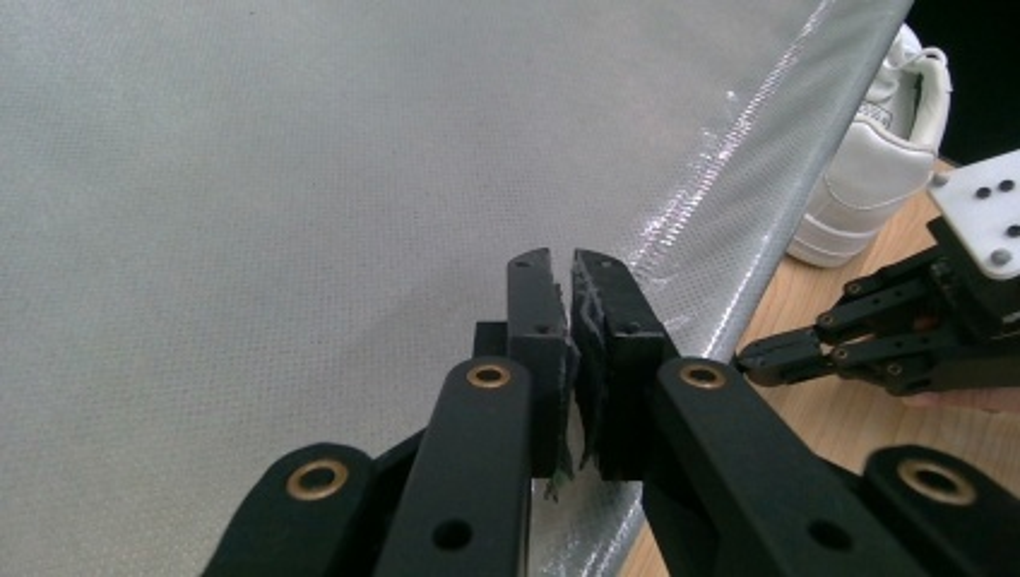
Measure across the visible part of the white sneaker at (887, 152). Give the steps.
Real size ≈ 15.4 cm
Edge pixels: (827, 266), (941, 54)
Apparent size = √((941 − 827)² + (266 − 54)²) = 241 px
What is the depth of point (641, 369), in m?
0.080
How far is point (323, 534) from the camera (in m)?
0.052
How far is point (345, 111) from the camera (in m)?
0.148
